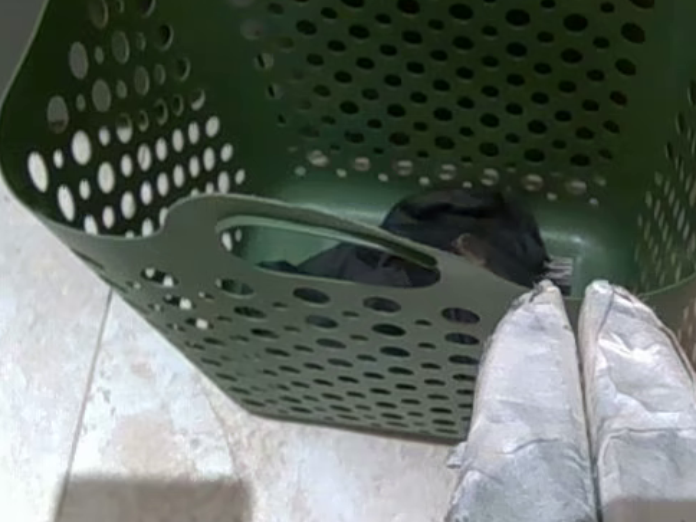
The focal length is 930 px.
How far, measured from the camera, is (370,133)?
742mm

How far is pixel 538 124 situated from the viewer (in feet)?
2.27

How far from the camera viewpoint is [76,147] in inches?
22.49

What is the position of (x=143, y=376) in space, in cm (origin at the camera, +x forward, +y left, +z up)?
(75.9, 15.8, -9.1)

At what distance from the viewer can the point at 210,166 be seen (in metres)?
0.71

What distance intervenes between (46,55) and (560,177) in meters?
0.38

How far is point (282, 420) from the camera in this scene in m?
0.72

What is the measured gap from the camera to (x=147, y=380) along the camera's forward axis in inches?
29.78

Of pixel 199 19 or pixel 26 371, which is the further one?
pixel 26 371

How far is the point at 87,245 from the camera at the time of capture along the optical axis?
474 mm

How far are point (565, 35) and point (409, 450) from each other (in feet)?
1.04

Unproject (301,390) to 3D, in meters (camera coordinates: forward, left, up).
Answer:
(0.625, 0.029, -0.086)

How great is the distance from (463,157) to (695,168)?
0.769 ft

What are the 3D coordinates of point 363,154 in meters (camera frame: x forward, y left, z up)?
(0.764, -0.015, 0.085)

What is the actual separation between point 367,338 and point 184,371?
28.4cm

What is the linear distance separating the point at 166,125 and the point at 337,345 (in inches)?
8.43

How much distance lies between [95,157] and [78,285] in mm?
262

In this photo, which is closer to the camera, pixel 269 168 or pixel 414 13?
pixel 414 13

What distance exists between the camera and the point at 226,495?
69.6 cm

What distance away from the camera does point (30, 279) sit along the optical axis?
821 millimetres
